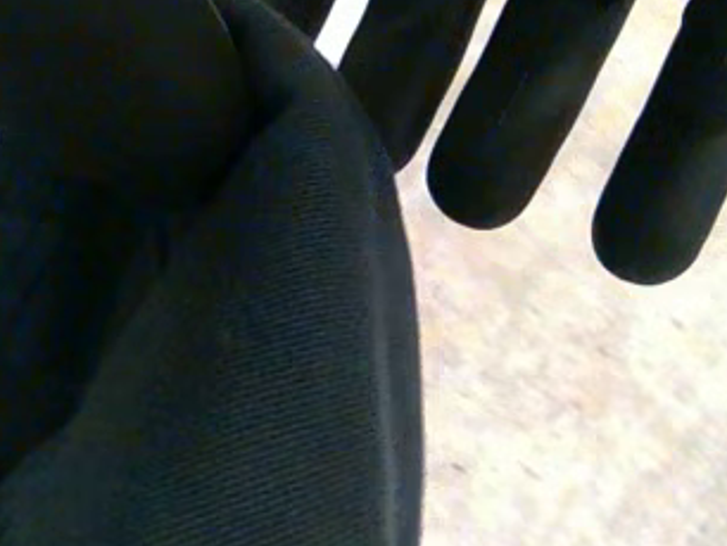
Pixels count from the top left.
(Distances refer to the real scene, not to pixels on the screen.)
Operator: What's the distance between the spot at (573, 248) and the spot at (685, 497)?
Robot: 23 centimetres
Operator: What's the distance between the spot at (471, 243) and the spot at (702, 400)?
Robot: 26 centimetres
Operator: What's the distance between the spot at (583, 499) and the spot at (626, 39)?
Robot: 42 centimetres
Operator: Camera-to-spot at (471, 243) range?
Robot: 90 centimetres
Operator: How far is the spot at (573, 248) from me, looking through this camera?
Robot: 84 centimetres
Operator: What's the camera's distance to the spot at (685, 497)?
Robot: 73 centimetres
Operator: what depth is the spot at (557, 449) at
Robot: 80 centimetres
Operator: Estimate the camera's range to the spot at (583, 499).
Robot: 77 centimetres
